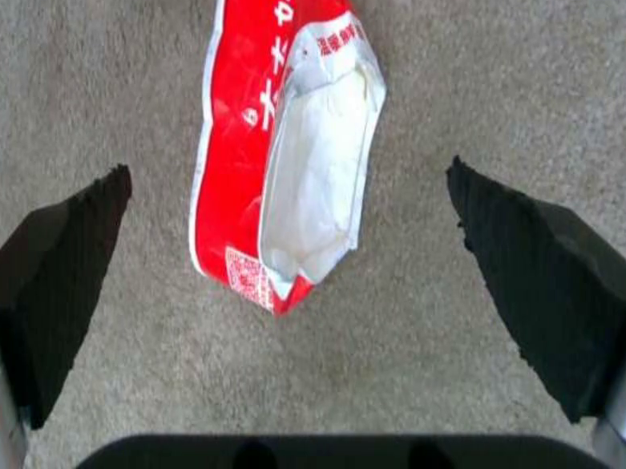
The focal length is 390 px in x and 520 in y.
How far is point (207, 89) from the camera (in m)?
0.237
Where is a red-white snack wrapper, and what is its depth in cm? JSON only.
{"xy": [295, 89], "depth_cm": 16.4}
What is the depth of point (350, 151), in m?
0.216
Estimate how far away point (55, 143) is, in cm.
32.8
